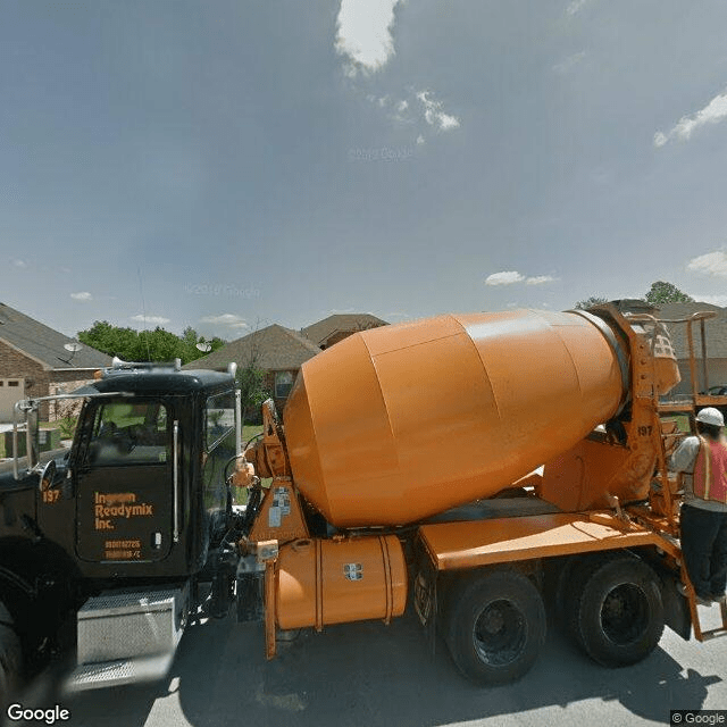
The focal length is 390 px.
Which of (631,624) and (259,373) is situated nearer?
(631,624)

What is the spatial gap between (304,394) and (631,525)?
3.44m

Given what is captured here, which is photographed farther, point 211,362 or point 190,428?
point 211,362

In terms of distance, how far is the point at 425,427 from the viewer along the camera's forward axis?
337 cm

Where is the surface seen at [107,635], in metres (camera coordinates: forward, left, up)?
(3.18, 2.08, -2.21)

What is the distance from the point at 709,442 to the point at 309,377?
12.5 feet

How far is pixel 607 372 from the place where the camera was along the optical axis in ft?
12.8

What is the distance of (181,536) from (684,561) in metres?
4.71

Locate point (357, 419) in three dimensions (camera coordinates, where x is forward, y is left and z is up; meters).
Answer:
(3.40, 0.05, -0.49)

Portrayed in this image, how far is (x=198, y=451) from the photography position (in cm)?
349

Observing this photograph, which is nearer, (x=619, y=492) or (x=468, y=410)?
(x=468, y=410)

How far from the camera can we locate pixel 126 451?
11.2 feet

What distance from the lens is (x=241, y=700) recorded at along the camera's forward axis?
11.1 ft

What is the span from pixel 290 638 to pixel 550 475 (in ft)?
11.6

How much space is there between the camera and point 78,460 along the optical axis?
3.31m

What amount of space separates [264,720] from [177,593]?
1.24 meters

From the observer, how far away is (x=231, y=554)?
3961 millimetres

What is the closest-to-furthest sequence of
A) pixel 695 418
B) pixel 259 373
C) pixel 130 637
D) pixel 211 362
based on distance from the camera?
1. pixel 130 637
2. pixel 695 418
3. pixel 259 373
4. pixel 211 362

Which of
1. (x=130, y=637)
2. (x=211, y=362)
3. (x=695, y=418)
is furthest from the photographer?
(x=211, y=362)

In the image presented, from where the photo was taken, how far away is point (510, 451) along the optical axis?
3.53m

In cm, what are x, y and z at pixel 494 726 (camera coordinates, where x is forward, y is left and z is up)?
(313, -105, -291)

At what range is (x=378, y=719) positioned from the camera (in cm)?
319

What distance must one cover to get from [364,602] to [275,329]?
1034 inches
